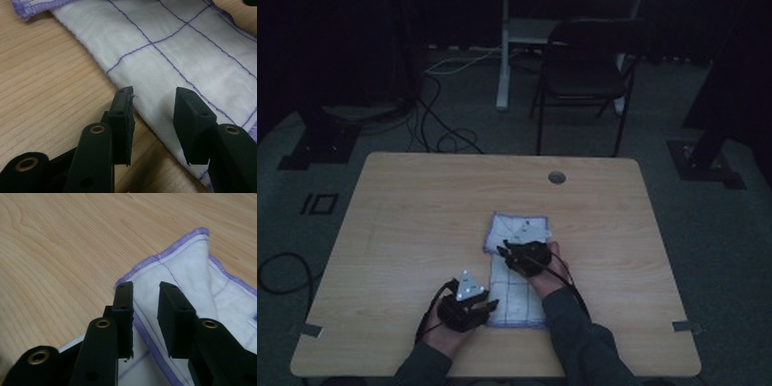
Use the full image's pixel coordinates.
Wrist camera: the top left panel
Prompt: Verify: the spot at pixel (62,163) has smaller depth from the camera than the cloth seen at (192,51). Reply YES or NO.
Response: YES

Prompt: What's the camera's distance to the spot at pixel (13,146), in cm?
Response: Somewhere near 9.8 centimeters.

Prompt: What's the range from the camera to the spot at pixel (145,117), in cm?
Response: The spot at pixel (145,117) sits about 10.8 centimeters away.

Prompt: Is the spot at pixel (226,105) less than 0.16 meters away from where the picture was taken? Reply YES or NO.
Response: YES

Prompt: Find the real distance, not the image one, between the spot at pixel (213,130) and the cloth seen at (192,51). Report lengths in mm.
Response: Around 89 millimeters, point to point.

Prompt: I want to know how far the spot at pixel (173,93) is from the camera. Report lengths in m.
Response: Maybe 0.119 meters.

